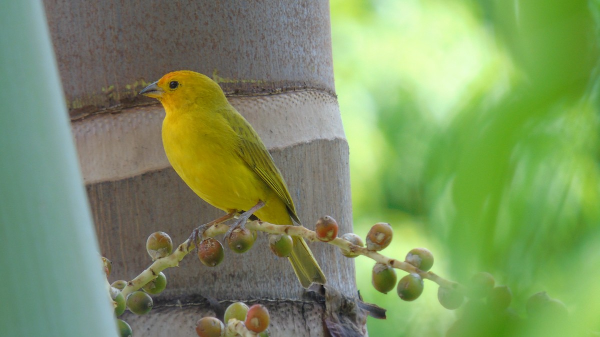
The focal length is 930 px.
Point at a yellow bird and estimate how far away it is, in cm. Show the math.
Location: (226, 159)
Edge pixels: (161, 78), (323, 283)
Apparent size = √((323 − 161)² + (283 − 78)²) = 261 px
Real size ≈ 13.9 cm
Depth = focal length × real size / apparent size = 930 × 13.9 / 261 = 49.5 cm
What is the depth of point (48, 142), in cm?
23.9
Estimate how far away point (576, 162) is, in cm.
28.2
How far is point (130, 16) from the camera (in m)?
0.473
